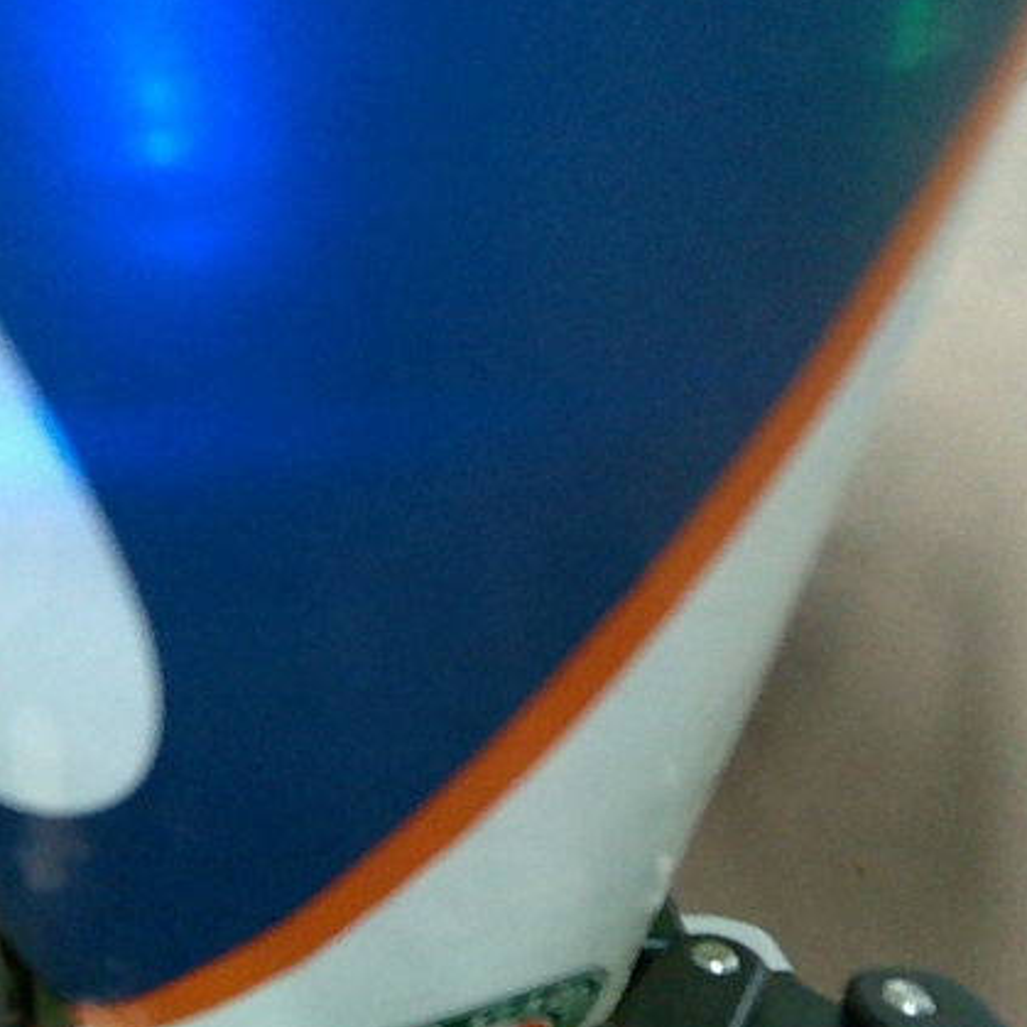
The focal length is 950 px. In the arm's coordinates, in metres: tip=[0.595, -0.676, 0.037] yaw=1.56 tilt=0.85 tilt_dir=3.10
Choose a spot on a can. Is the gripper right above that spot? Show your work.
Can: pixel (363, 417)
Spot straight below the gripper: (363, 957)
Gap right in the picture ≈ 0.005 m
Gap up in the picture ≈ -0.017 m (as if seen from straight overhead; perspective puts the point's pixel above the landing spot)
Picture right, in the arm's axes = (cos(yaw), sin(yaw)) = (cos(1.56), sin(1.56)) = (0.011, 1.000)
Picture up, in the arm's axes = (-sin(yaw), cos(yaw)) = (-1.000, 0.011)
Move = gap right × picture right + gap up × picture up = 0.005 × (0.011, 1.000) + (-0.017) × (-1.000, 0.011) = (0.017, 0.005) m
Target = tip + move = (0.595, -0.676) + (0.017, 0.005) = (0.612, -0.671) m
Distance to move = √(0.017² + 0.005²) = 0.018 m
Lined up (within 0.02 m)? 0.018 < 0.02, so yes
